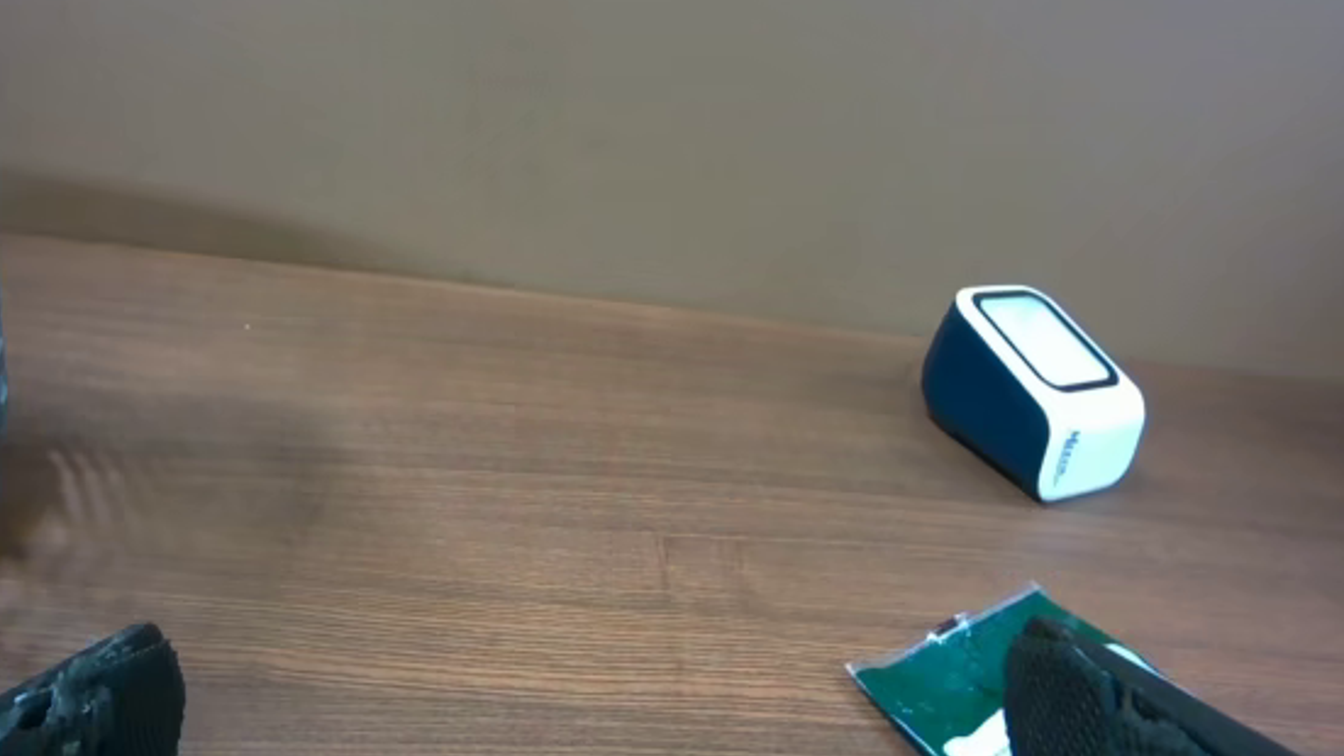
Suppose the image is cut in two down the middle and only the left piece is saved. Is the white barcode scanner in the saved piece?
Answer:
No.
After rotating the image 180 degrees, would the white barcode scanner be shown lower than the teal packet near (937, 688)?
Answer:
Yes.
In normalised coordinates running from -1 at the left edge to +1 at the right edge, is the white barcode scanner's horizontal coordinate negative or positive?
Answer:
Positive.
